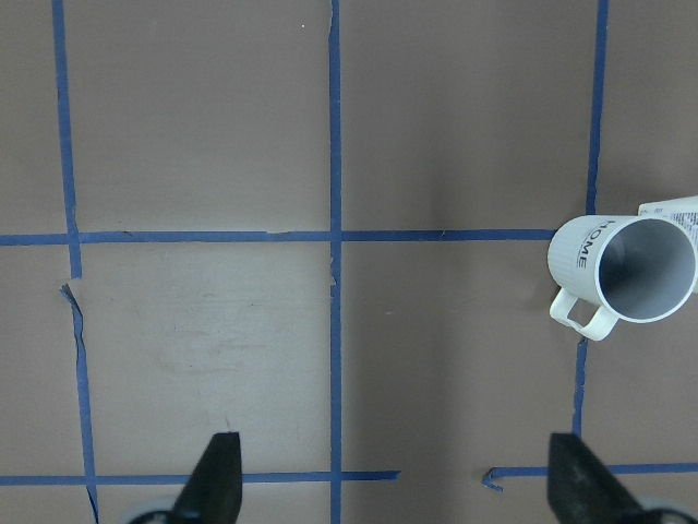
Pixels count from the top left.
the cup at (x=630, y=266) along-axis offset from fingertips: 30.3 cm
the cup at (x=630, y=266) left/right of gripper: right
